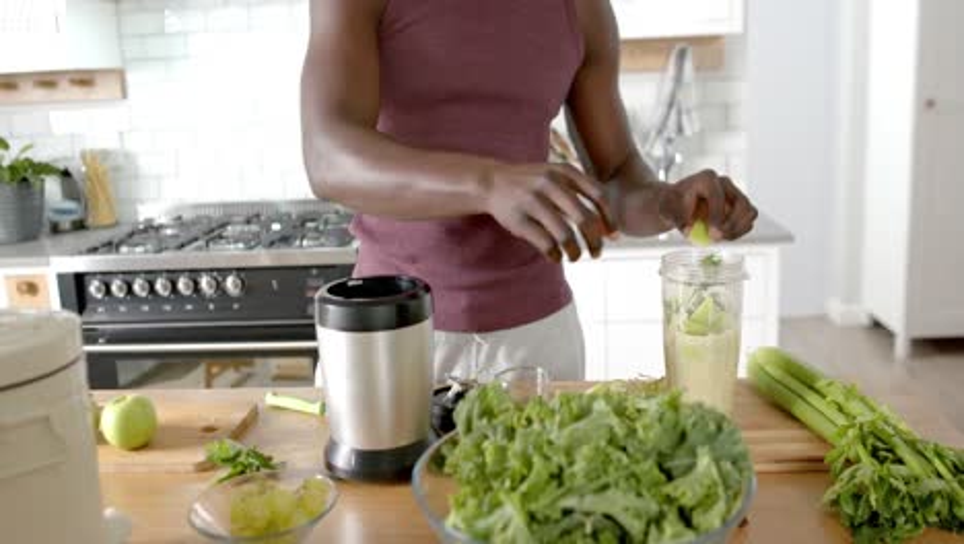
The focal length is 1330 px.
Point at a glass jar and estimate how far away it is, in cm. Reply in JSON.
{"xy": [703, 324], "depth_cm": 162.8}
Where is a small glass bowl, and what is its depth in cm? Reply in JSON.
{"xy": [526, 384], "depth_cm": 166.8}
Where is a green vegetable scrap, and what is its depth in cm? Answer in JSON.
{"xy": [237, 458], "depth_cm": 163.7}
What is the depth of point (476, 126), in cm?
193.3
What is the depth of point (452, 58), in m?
1.898
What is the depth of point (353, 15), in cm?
179.6
